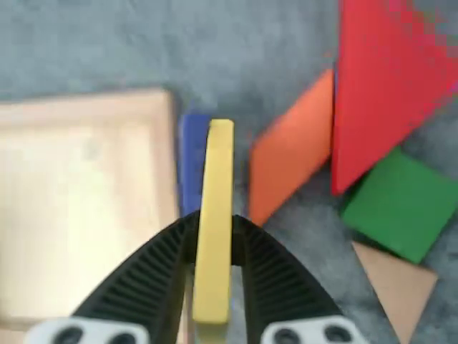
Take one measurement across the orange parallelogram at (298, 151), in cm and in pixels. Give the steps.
Actual span ≈ 2.8 cm
Opposite edges: (271, 124), (317, 170)
Span in pixels = √((317 − 271)² + (170 − 124)²) = 65 px
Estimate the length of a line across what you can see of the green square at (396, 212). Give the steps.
Actual span ≈ 3.8 cm
Opposite edges: (378, 243), (425, 164)
Span in pixels = √((425 − 378)² + (243 − 164)²) = 92 px
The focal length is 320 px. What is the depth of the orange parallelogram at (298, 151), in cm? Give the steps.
Depth = focal length × actual span ÷ span in pixels = 320 × 2.8 ÷ 65 = 13.8 cm
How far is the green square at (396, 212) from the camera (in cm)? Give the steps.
Depth = focal length × actual span ÷ span in pixels = 320 × 3.8 ÷ 92 = 13.2 cm
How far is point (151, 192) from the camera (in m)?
0.160
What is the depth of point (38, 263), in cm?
17.5
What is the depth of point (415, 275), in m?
0.137
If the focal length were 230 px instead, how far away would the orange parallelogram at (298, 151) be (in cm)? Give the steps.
Depth = focal length × actual span ÷ span in pixels = 230 × 2.8 ÷ 65 = 9.9 cm
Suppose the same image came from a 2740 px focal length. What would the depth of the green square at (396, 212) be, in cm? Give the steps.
Depth = focal length × actual span ÷ span in pixels = 2740 × 3.8 ÷ 92 = 113.2 cm
